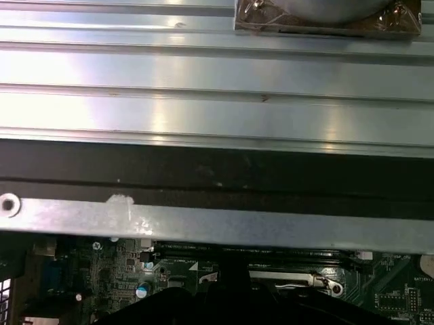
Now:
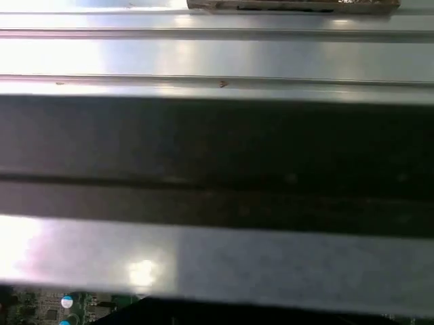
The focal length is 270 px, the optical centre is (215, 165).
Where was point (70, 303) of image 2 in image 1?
[144, 293]
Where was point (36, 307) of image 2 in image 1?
[109, 297]
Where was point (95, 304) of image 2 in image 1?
hidden
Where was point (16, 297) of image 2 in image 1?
[90, 289]
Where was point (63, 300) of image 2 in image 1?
[137, 291]
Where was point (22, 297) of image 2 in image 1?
[96, 289]
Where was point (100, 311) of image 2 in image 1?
hidden
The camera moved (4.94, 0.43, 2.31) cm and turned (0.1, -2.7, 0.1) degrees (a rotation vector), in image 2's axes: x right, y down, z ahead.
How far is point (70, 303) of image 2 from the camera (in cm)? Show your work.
Same point in image 1: (144, 293)
Lens distortion: small
Corrected for the turn = (144, 293) rotated by (-0.1, 2.7, -0.1) degrees = (158, 292)
Disparity in x = 158 - 70 = 88 px
Pixels from centre = 158 - 215 = -57 px
Depth = (focal length * move right - pixels from centre * move ahead) / disparity = (270 * 4.94 - (-57) * 2.31) / 88 = (1333.8 - (-131.67)) / 88 = 1465.47 / 88 = 16.7 cm
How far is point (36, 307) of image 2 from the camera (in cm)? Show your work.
Same point in image 1: (109, 297)
Lens distortion: small
Corrected for the turn = (109, 297) rotated by (-0.1, 2.7, -0.1) degrees = (124, 295)
Disparity in x = 124 - 36 = 88 px
Pixels from centre = 124 - 215 = -91 px
Depth = (focal length * move right - pixels from centre * move ahead) / disparity = (270 * 4.94 - (-91) * 2.31) / 88 = (1333.8 - (-210.21)) / 88 = 1544.01 / 88 = 17.5 cm
